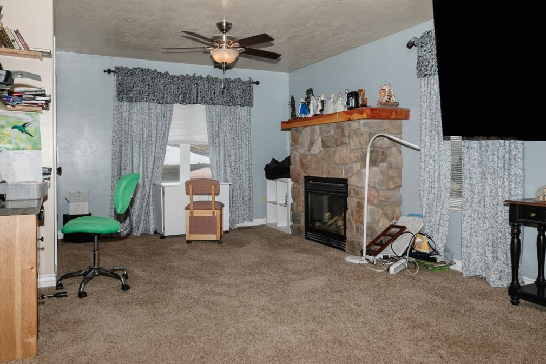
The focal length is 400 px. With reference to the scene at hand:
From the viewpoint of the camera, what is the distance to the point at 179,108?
5.82 meters

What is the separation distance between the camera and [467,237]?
11.8 feet

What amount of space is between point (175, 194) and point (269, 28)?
244 cm

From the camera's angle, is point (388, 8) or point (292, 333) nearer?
point (292, 333)

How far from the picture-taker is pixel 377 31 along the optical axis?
4.33 metres

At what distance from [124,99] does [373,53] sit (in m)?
3.25

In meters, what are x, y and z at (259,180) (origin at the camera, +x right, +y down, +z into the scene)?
(-0.22, -0.02, 6.40)

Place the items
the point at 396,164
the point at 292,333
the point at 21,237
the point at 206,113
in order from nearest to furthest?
1. the point at 21,237
2. the point at 292,333
3. the point at 396,164
4. the point at 206,113

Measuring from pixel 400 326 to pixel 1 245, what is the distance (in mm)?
2321

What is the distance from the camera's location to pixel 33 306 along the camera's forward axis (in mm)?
2077

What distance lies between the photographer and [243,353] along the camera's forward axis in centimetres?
220

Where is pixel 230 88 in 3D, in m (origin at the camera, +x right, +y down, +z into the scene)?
(-0.64, -1.41, 5.98)

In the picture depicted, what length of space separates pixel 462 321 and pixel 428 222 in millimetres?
1513

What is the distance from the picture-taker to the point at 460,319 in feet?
8.82

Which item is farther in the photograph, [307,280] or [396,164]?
[396,164]

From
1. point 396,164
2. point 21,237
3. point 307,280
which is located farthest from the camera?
point 396,164

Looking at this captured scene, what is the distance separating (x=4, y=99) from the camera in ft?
9.01

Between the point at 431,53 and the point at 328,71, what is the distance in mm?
1801

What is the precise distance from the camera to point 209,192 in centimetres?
494

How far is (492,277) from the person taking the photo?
338 centimetres

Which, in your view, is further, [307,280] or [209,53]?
[209,53]

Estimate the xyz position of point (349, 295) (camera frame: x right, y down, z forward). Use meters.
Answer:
(0.59, 0.87, 3.15)

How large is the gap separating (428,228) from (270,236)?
2132 mm
